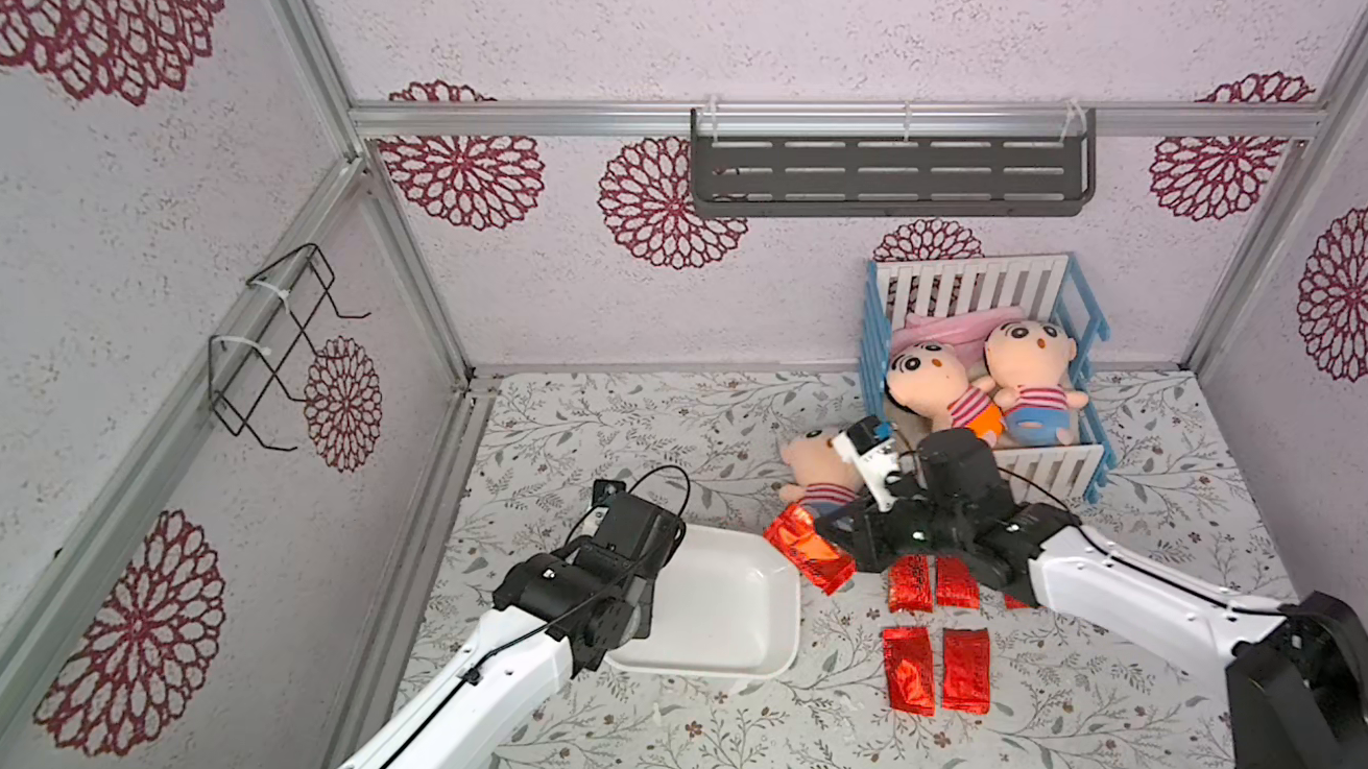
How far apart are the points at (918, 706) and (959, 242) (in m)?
0.645
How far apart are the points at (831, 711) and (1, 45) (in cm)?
91.0
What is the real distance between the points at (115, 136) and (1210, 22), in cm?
109.0
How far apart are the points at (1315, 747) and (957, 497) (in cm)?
31.4
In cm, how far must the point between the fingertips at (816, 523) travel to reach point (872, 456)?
12.0
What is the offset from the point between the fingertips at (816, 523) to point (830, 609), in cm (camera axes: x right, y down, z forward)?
2.1, 12.2, 12.5
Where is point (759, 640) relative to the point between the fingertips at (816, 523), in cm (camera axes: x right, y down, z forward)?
-6.7, 15.1, 9.1
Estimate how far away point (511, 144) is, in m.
0.994
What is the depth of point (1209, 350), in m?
1.234
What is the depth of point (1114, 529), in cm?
105.4
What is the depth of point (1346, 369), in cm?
96.0
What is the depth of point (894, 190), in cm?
96.3
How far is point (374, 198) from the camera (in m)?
1.008
